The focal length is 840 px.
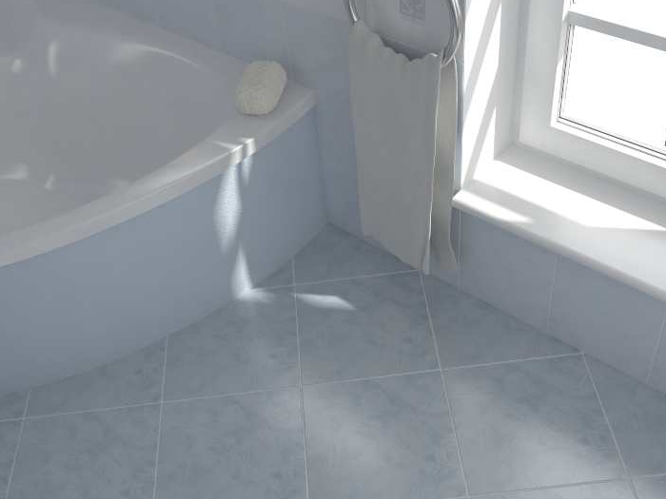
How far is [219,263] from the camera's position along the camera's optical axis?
2110 mm

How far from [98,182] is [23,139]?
0.96 ft

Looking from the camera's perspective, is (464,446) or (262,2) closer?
(464,446)

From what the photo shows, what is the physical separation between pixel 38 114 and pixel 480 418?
1.59 m

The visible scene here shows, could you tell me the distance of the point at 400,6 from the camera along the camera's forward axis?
173cm

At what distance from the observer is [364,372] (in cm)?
201

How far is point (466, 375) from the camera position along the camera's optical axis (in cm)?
197

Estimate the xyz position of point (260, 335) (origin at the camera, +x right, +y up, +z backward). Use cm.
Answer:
(-18, -22, -212)

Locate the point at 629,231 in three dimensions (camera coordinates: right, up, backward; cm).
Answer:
(63, 4, -179)

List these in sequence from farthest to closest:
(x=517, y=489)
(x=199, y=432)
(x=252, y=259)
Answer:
1. (x=252, y=259)
2. (x=199, y=432)
3. (x=517, y=489)

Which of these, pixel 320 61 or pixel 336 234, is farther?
pixel 336 234

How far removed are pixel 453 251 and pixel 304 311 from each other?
0.41 m

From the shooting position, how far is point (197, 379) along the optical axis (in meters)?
2.03

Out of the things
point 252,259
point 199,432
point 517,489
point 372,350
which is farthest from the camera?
point 252,259

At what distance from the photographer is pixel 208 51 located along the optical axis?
7.42 feet

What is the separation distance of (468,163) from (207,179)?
1.95ft

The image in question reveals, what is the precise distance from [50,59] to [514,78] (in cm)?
135

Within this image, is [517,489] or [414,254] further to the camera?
[414,254]

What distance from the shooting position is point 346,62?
1942 millimetres

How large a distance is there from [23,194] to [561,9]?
1.69 meters

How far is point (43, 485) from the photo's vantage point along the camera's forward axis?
73.2 inches

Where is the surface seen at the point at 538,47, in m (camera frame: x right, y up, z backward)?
(0.44, 0.43, -1.80)

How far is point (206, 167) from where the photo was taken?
1.91 m
